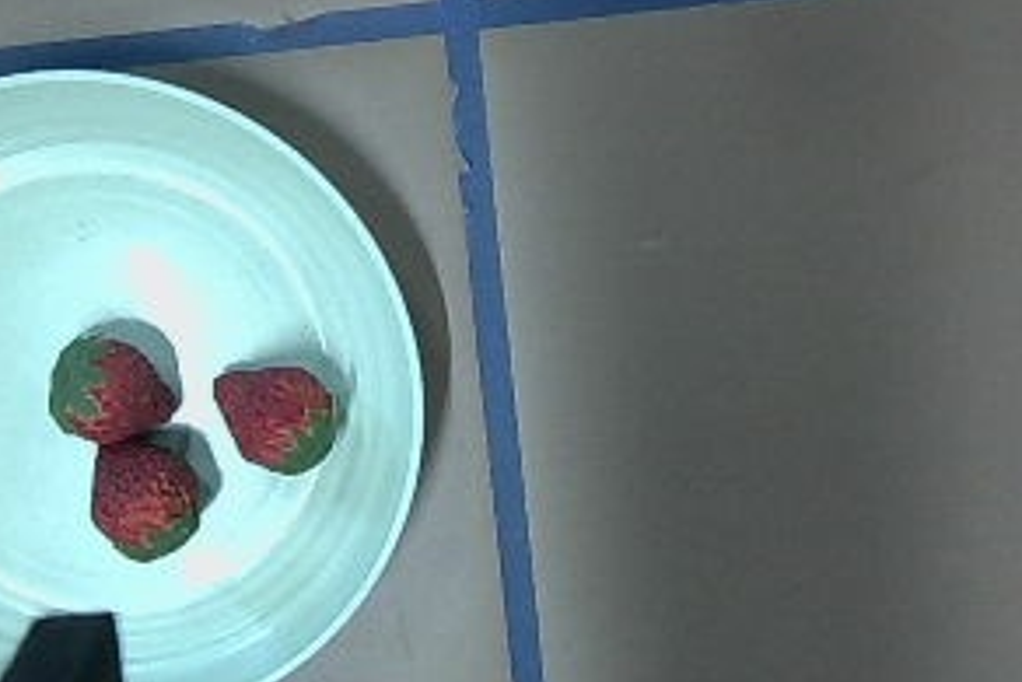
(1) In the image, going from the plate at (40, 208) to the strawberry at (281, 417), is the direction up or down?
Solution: down
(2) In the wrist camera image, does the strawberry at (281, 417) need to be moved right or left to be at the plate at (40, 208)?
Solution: left
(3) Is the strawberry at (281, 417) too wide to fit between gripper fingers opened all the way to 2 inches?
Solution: no
